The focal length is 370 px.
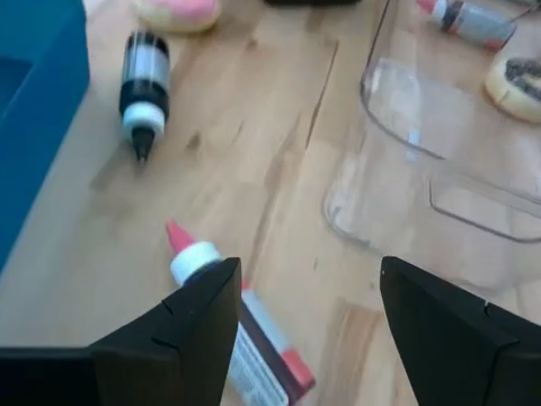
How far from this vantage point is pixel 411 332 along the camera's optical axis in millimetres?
86

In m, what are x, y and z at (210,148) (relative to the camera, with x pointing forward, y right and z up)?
(0.283, -0.046, 0.042)

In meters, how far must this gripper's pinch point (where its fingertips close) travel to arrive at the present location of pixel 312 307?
0.125

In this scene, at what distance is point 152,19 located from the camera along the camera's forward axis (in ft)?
1.115

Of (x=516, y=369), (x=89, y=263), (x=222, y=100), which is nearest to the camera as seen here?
(x=516, y=369)

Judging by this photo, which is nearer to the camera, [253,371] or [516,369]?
[516,369]

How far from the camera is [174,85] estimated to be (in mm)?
314

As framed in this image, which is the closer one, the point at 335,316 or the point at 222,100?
the point at 335,316

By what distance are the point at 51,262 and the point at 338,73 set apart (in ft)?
0.971

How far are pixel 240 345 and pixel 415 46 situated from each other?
0.391 meters

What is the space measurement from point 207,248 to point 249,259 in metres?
0.039

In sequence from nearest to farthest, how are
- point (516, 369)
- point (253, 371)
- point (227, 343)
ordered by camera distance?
point (516, 369) < point (227, 343) < point (253, 371)

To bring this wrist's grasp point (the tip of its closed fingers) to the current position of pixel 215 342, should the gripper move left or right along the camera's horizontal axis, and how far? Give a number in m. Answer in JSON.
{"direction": "left", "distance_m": 0.025}

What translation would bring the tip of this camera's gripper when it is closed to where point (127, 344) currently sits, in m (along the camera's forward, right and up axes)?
(-0.051, -0.036, -0.003)

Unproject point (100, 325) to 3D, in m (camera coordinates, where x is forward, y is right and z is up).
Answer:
(0.200, -0.093, -0.067)

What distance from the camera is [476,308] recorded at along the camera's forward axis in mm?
71

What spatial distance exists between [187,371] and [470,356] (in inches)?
1.98

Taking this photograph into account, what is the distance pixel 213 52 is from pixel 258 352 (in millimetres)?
280

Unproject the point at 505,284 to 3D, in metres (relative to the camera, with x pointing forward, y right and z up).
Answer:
(0.257, 0.170, -0.059)

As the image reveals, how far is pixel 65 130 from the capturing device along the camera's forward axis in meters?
0.265

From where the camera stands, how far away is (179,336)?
61 millimetres

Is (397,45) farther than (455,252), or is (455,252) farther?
(397,45)

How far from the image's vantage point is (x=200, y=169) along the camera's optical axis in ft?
0.884

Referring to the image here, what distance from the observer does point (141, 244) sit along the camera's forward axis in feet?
0.754

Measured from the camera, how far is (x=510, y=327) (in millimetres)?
63

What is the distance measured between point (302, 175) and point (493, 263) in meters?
0.157

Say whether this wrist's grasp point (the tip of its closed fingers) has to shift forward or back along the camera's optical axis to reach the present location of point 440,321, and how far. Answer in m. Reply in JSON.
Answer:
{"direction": "back", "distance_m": 0.035}
